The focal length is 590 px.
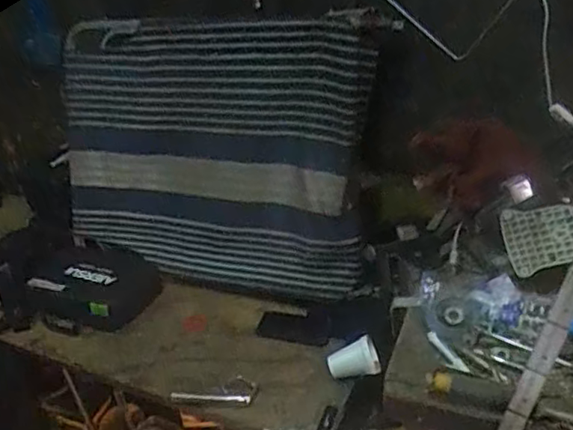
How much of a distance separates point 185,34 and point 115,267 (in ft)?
2.244

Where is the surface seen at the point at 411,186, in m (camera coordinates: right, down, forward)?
(0.301, -0.070, 1.430)

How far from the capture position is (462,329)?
898 millimetres

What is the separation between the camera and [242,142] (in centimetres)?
140.7

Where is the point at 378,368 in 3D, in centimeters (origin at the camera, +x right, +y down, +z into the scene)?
(19.6, 32.5, 125.1)

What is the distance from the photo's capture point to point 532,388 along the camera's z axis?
2.302 ft

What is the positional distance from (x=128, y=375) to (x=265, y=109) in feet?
2.176

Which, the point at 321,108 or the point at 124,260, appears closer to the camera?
the point at 321,108

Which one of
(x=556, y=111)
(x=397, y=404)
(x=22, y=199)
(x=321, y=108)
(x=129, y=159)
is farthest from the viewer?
(x=22, y=199)

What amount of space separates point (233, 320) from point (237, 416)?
286 millimetres

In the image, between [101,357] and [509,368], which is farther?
[101,357]

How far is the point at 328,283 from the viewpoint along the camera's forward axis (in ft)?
4.530

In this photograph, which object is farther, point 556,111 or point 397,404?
point 556,111

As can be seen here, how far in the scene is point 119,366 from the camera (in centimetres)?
131.3

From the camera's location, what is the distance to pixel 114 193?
1.522 m

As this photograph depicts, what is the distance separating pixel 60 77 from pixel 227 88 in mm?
485

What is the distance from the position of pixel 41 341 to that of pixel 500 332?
101.4cm

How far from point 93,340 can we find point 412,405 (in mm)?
854

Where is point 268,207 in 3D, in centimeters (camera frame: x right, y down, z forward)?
(-4.3, -1.9, 138.5)

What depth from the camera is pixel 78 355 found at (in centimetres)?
132.6

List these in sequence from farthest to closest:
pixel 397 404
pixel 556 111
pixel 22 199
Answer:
pixel 22 199 → pixel 556 111 → pixel 397 404

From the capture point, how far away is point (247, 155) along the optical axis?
1392 mm

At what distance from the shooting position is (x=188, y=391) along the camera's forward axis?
3.936ft
